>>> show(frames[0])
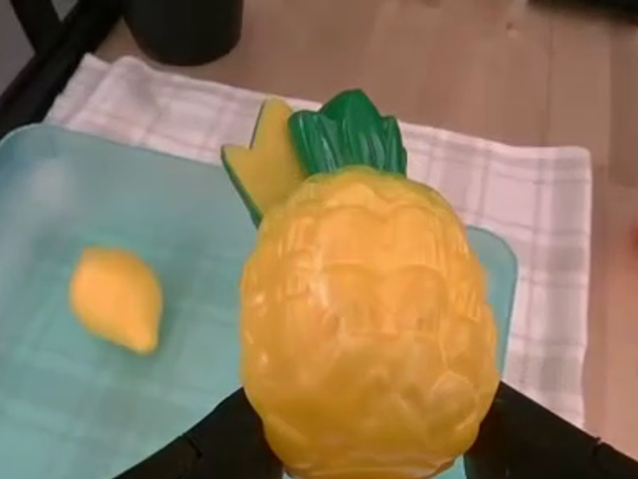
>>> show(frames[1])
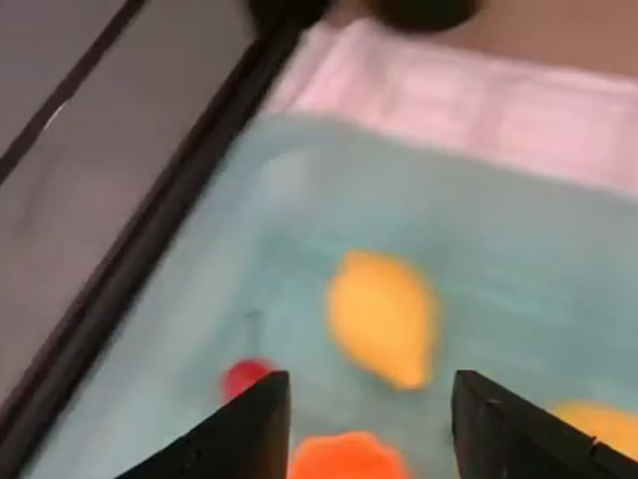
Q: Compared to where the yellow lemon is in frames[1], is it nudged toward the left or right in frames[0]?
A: left
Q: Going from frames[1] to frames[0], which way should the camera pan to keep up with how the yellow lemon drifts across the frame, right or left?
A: left
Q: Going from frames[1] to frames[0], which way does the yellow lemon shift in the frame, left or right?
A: left
